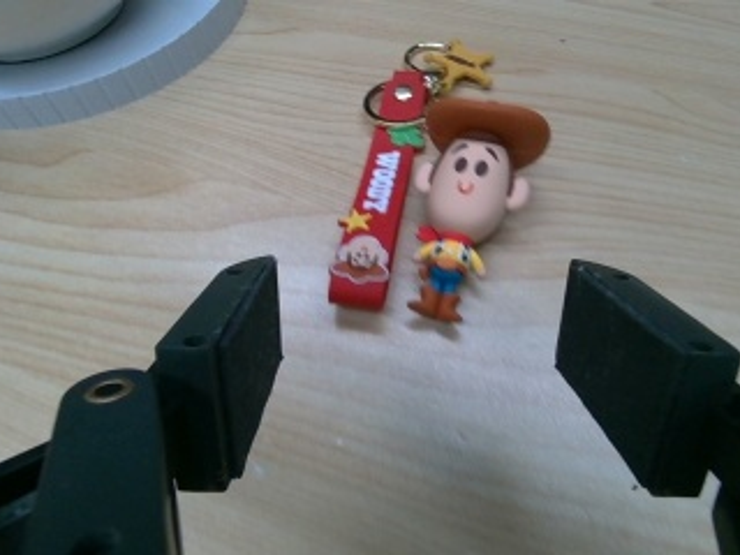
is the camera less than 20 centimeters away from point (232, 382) Yes
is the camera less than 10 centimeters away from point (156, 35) No
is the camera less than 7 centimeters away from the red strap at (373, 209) No
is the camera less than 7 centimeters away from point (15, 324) No
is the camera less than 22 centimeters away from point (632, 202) Yes
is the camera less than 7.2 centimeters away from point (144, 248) No
